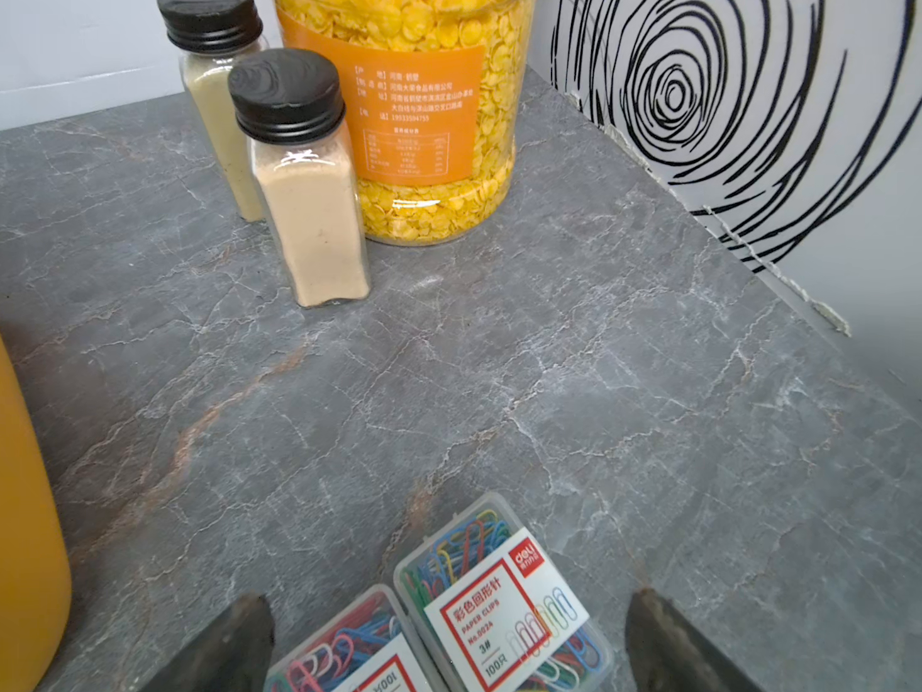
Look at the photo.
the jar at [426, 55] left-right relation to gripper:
left
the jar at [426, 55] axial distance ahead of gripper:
15.3 cm
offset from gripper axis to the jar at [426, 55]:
left 1.2 cm / up 11.9 cm
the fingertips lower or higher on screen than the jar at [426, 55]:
lower
